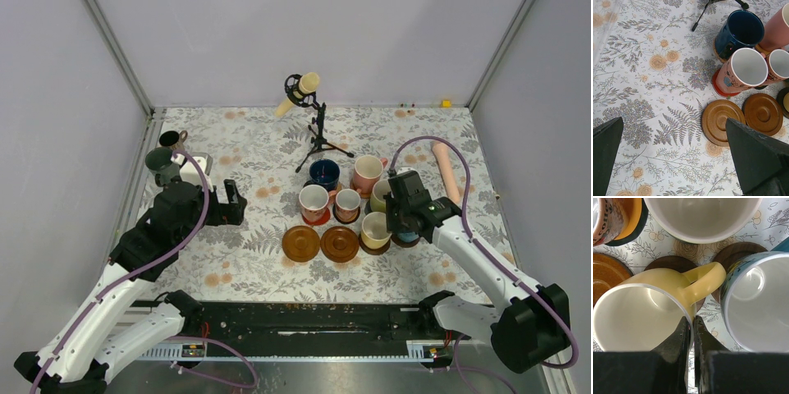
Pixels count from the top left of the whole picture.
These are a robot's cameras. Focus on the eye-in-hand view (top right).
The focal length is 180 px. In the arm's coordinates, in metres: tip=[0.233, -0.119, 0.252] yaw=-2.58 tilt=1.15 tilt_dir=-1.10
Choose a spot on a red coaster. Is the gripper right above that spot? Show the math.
Red coaster: pixel (723, 94)
Spot straight below the gripper: (652, 137)
Gap right in the picture ≈ 0.167 m
Gap up in the picture ≈ 0.106 m
Picture right, in the arm's axes = (cos(yaw), sin(yaw)) = (cos(-2.58), sin(-2.58)) = (-0.846, -0.533)
Picture up, in the arm's axes = (-sin(yaw), cos(yaw)) = (0.533, -0.846)
Move = gap right × picture right + gap up × picture up = 0.167 × (-0.846, -0.533) + 0.106 × (0.533, -0.846) = (-0.085, -0.179) m
New position = tip + move = (0.233, -0.119) + (-0.085, -0.179) = (0.148, -0.298) m
Distance to move = √((-0.085)² + (-0.179)²) = 0.198 m
Lined up (within 0.02 m)? 0.198 ≥ 0.02, so no
